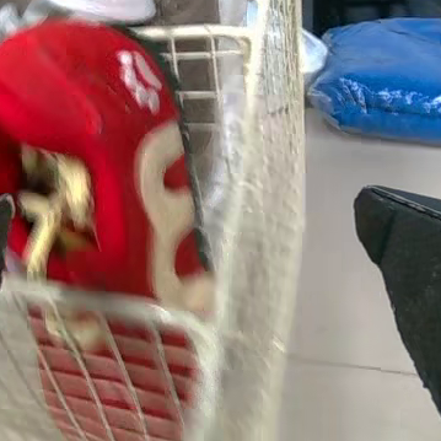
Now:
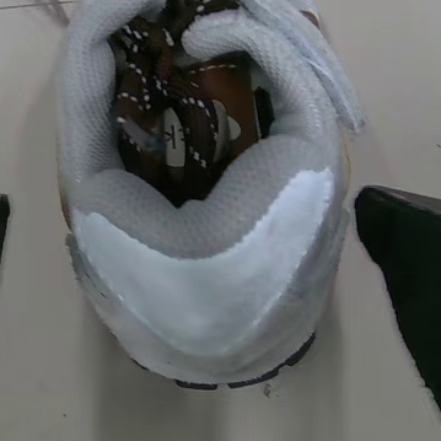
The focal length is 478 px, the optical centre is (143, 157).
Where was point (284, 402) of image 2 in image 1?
out of view
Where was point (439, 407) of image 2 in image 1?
on the gripper
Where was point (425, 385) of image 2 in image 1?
on the gripper
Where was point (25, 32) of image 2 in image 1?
out of view
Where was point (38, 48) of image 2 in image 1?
out of view
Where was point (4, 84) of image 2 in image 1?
out of view
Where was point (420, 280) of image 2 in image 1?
on the gripper
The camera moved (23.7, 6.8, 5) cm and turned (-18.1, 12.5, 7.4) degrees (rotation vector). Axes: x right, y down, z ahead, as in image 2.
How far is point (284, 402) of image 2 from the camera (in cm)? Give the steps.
In image 1: out of view, so can't triangulate
Estimated depth ≈ 10.0 cm
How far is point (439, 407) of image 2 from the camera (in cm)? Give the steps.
In image 1: it moves with the camera, so can't triangulate
Estimated depth ≈ 7.3 cm
